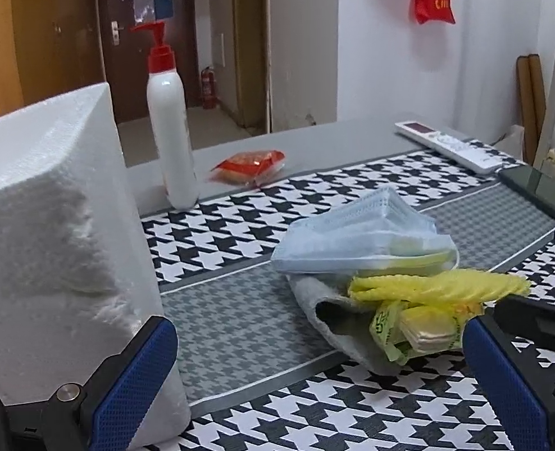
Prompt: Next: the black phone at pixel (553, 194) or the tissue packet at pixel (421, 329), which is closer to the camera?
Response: The tissue packet

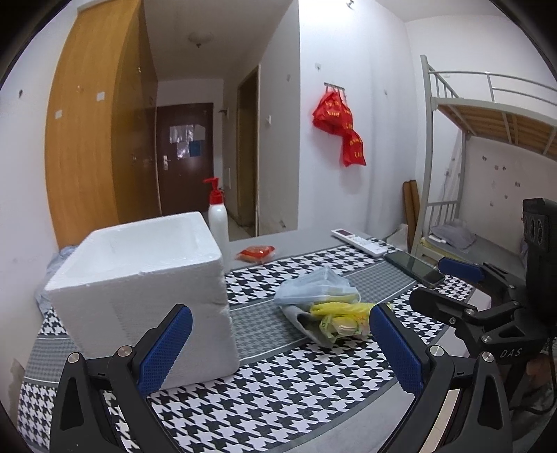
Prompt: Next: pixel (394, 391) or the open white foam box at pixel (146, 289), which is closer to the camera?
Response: The open white foam box at pixel (146, 289)

